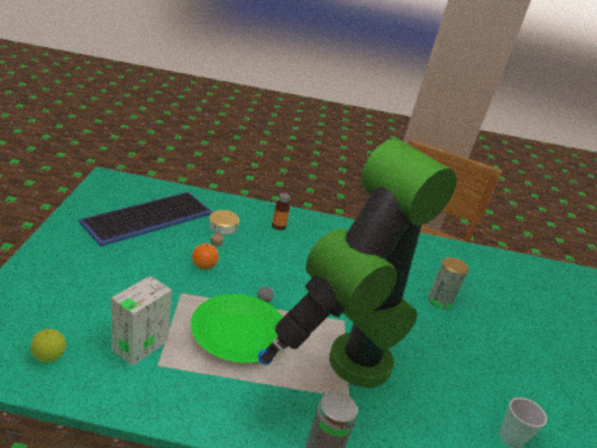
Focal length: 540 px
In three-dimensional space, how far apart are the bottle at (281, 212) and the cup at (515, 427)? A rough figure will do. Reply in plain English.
I'd say 81 cm.
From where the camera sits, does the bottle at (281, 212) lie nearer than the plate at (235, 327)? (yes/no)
no
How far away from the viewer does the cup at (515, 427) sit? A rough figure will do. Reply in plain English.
I'd estimate 106 cm.
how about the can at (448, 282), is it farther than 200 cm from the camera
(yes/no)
no
